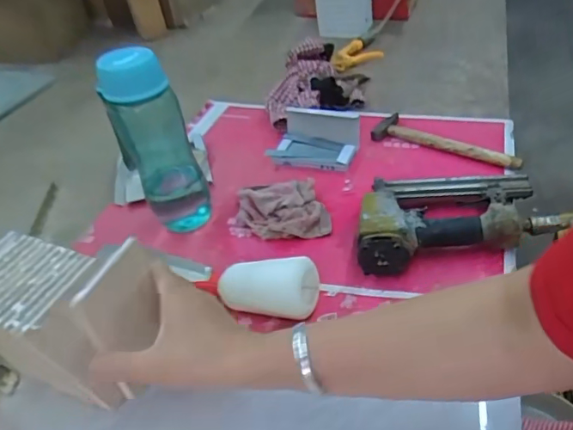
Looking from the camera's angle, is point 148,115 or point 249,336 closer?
point 249,336

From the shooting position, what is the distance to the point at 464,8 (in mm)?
1250

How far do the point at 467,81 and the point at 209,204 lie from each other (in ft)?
1.869

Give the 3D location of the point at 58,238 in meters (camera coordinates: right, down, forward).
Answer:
(-0.291, 0.031, 0.737)

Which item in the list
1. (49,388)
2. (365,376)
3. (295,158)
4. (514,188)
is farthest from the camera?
(295,158)

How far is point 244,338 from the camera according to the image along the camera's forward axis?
421mm

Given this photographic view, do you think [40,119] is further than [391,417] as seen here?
Yes

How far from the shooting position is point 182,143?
67.3 centimetres

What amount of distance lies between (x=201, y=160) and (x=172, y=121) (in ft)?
0.602

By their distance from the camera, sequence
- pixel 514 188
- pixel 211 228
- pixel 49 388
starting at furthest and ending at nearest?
1. pixel 211 228
2. pixel 514 188
3. pixel 49 388

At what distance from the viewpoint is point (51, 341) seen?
1.492 feet

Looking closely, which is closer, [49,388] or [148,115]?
[49,388]

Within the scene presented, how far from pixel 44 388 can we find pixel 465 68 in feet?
2.897

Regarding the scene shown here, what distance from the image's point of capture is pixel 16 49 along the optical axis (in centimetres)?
129.0

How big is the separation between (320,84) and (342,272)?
0.408 metres

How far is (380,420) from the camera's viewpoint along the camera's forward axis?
428 mm

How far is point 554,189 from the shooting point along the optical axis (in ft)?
5.895

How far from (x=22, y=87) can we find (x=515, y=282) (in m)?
1.051

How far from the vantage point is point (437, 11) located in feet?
4.074

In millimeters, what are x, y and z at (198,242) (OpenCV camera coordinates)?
(-110, 36, 698)

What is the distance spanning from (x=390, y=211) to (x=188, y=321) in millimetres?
264

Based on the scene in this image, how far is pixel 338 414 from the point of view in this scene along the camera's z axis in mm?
440

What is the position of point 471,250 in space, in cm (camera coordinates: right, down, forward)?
(22.4, 4.3, 57.5)
